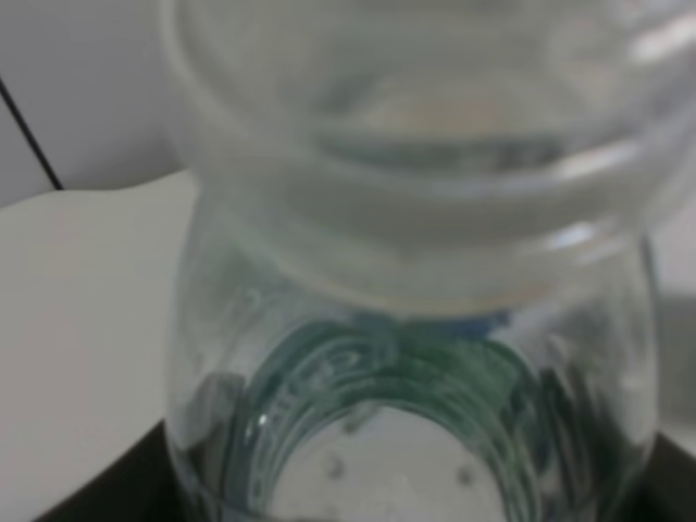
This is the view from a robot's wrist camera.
distance from camera to the spot at pixel column 104, row 238? Answer: 30.7 cm
Can you tell if the spot at pixel column 72, row 307 is more than 70 cm away from the camera? Answer: no
How far back from the lens is the spot at pixel column 64, row 488? Answer: 22.1 cm
depth from camera for the spot at pixel column 59, row 163 Answer: 33.3 cm
distance camera the spot at pixel column 63, row 196 Answer: 33.0 cm
What's the camera's distance to the spot at pixel column 683, row 294? Answer: 26.5 cm
